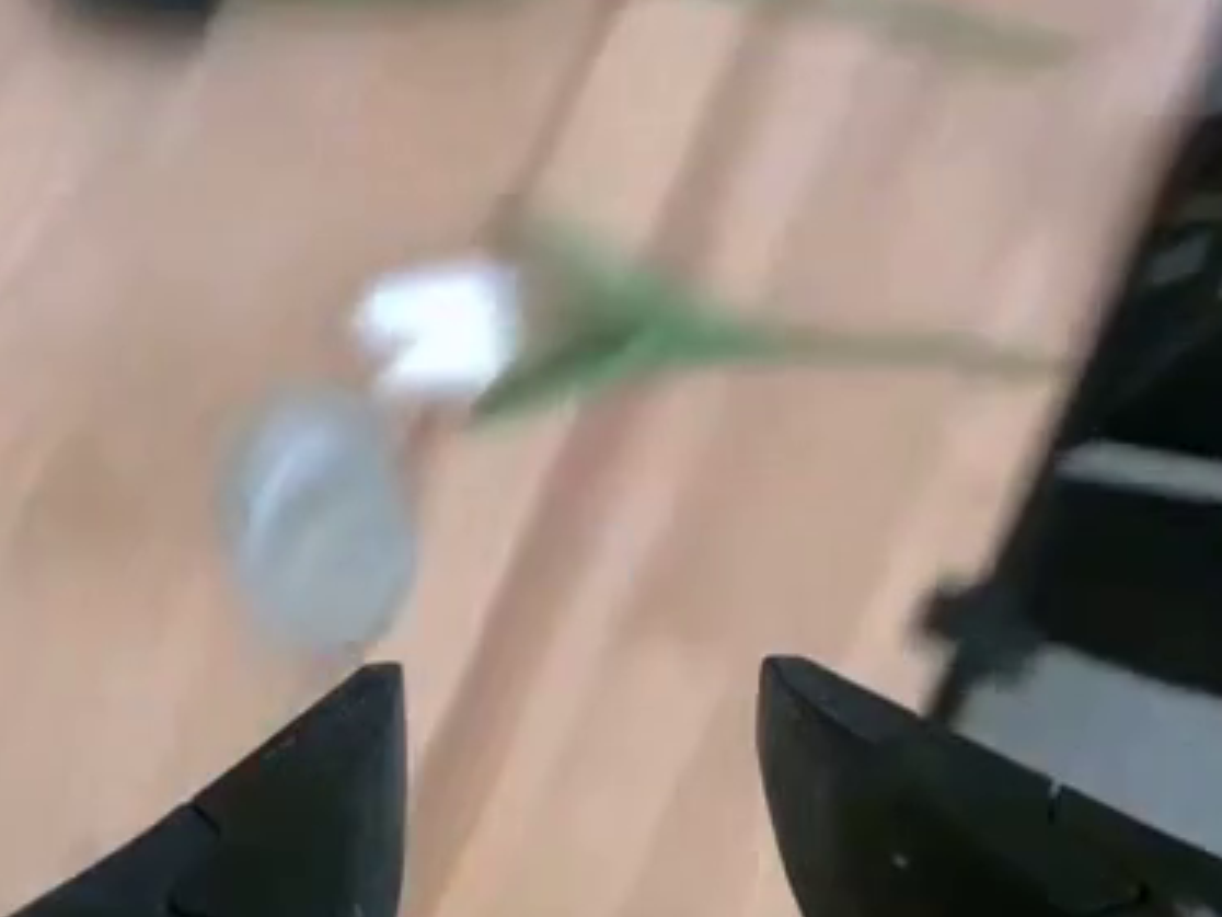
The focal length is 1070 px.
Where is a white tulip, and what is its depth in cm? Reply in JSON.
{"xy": [445, 323], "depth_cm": 32.2}
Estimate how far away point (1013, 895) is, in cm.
6.3
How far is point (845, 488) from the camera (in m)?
0.379
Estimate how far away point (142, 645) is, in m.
0.309
